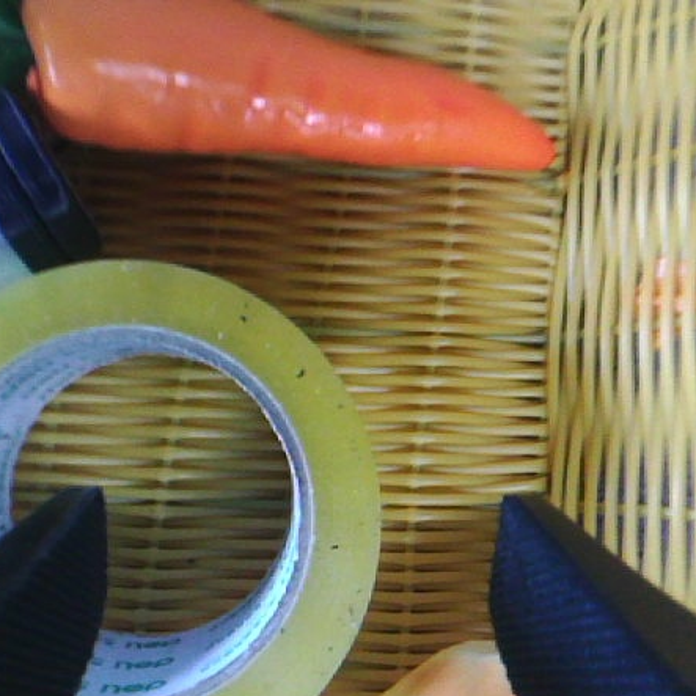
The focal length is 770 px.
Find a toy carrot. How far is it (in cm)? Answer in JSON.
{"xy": [145, 74], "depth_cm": 17.5}
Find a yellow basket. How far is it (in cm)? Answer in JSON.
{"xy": [556, 333], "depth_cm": 22.2}
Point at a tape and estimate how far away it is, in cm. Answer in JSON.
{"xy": [219, 687], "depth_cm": 16.2}
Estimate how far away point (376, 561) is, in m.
0.167
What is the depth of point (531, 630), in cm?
9.7
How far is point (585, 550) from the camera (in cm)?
9.2
